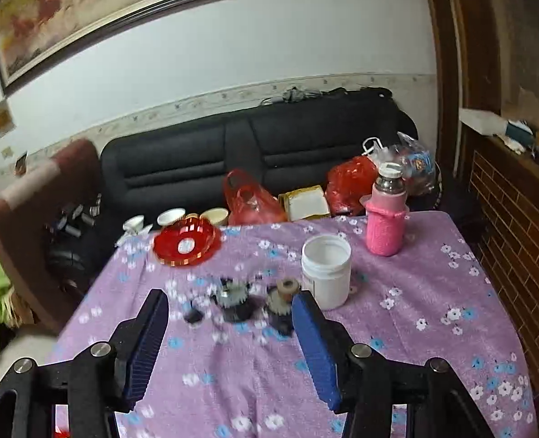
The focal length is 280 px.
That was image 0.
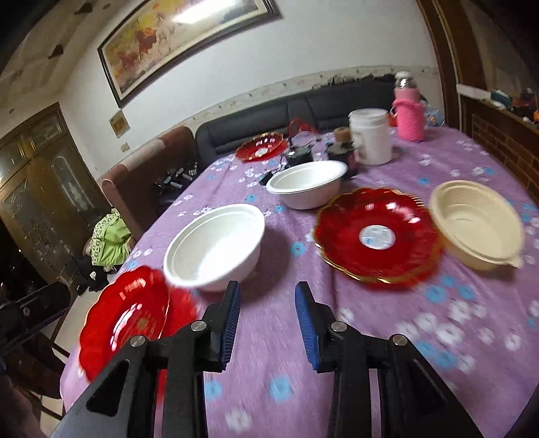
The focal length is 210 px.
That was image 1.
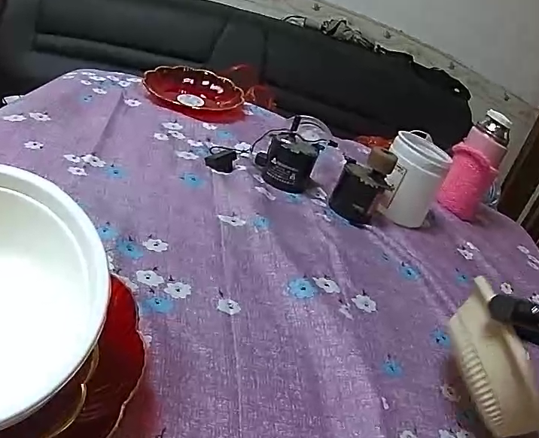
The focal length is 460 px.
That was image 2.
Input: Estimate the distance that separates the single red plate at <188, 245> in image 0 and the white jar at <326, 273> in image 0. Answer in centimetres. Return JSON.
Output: {"value_cm": 38.5}
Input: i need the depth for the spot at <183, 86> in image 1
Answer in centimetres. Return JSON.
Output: {"value_cm": 144.8}
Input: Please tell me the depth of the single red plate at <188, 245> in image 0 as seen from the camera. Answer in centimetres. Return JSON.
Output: {"value_cm": 67.4}
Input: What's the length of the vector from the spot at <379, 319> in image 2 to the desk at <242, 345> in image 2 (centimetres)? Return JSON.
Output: {"value_cm": 15.1}
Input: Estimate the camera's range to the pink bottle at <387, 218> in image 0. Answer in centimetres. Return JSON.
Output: {"value_cm": 50.5}
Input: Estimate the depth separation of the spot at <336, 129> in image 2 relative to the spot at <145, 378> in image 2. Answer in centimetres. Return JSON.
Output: {"value_cm": 137.4}
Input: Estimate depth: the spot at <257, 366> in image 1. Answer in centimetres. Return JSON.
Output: {"value_cm": 17.3}
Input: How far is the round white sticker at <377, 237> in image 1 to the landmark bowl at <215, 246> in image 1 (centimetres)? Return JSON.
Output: {"value_cm": 23.7}
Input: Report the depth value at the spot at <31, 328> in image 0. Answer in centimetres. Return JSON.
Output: {"value_cm": 130.0}
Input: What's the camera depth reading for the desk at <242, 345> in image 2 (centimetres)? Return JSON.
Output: {"value_cm": 32.1}
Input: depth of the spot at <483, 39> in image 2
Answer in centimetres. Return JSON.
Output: {"value_cm": 173.6}
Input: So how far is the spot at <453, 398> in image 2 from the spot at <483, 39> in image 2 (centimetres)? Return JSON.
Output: {"value_cm": 184.3}
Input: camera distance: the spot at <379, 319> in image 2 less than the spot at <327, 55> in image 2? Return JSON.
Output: {"value": true}
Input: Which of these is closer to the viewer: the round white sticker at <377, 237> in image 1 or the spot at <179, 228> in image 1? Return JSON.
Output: {"value": "round white sticker at <377, 237> in image 1"}
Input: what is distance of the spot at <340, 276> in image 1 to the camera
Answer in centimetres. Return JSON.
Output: {"value_cm": 22.3}
